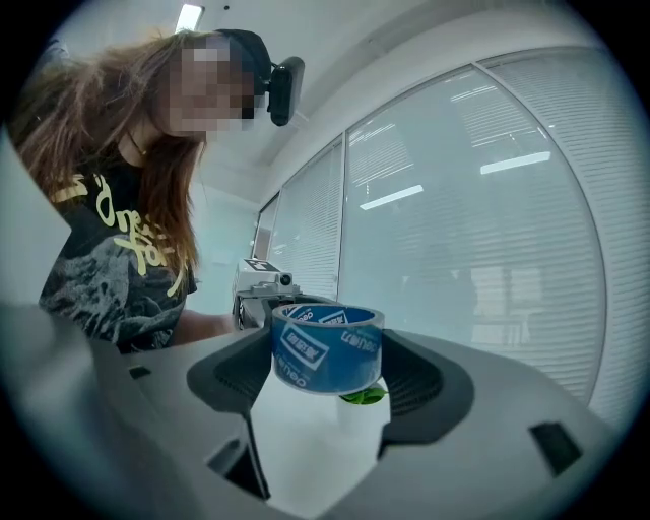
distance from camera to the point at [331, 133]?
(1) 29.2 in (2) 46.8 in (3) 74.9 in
(2) 46.8 in
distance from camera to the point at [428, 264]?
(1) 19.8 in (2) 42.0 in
(1) 19.8 in
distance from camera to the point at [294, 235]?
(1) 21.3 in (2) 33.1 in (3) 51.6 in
(3) 51.6 in
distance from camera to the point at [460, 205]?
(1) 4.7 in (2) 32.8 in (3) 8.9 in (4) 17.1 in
(4) 17.1 in
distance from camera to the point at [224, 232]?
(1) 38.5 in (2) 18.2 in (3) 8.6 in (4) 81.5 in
(4) 81.5 in
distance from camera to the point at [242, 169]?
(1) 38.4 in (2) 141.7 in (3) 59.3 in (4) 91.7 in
(4) 91.7 in
